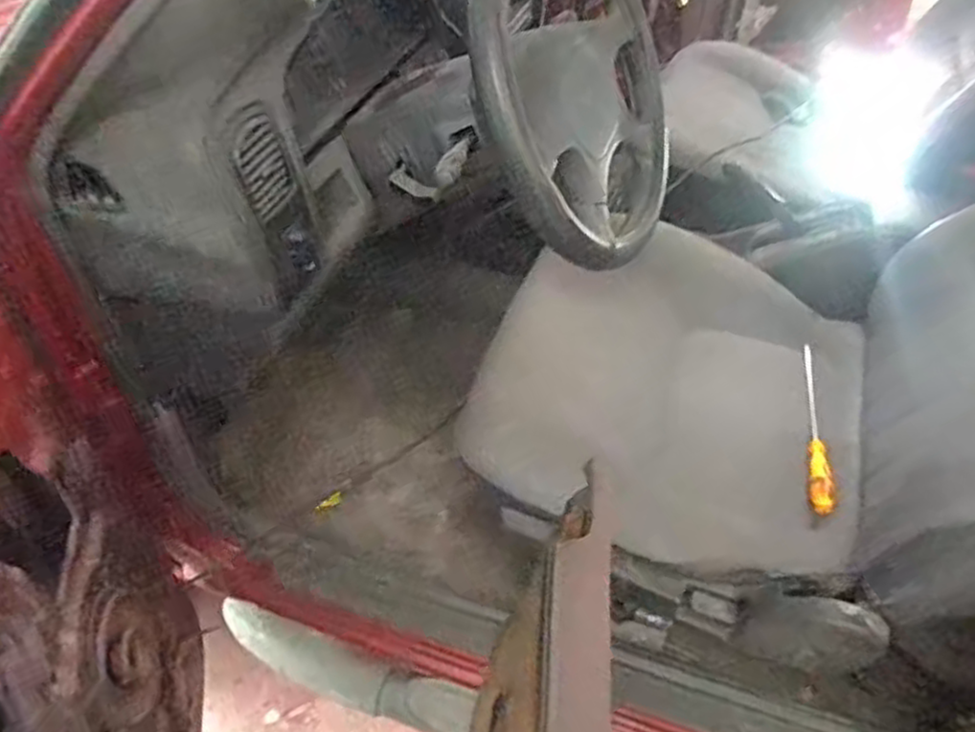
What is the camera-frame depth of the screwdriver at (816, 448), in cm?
103.5
